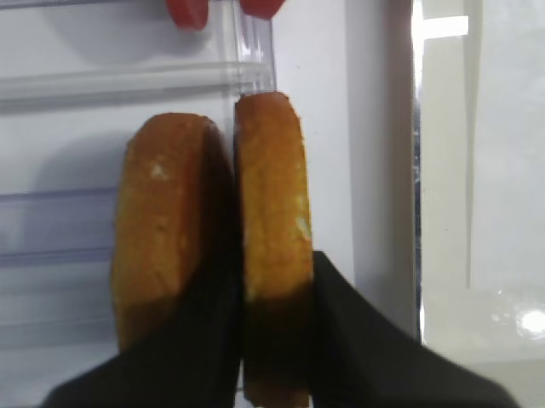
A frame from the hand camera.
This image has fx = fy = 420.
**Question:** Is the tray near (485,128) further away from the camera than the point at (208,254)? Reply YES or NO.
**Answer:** YES

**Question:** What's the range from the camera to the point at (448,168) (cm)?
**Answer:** 19.2 cm

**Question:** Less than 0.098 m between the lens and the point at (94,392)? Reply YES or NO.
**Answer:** YES

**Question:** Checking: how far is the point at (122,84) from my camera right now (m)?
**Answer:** 0.185 m

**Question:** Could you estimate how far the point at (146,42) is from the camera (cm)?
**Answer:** 18.2 cm

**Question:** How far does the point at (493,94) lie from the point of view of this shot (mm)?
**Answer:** 186 mm

